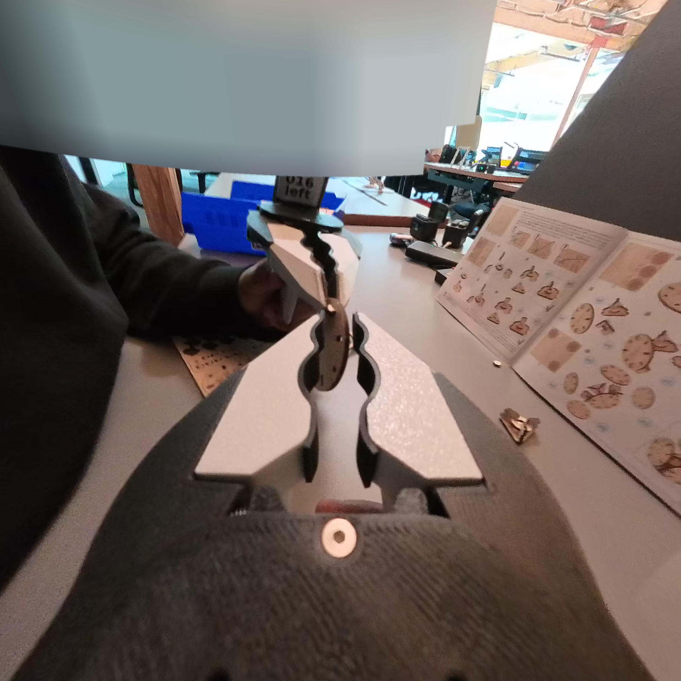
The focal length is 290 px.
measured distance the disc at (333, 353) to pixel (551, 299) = 29.8 cm.
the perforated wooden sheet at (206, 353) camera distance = 31.0 cm.
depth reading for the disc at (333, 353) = 14.4 cm.
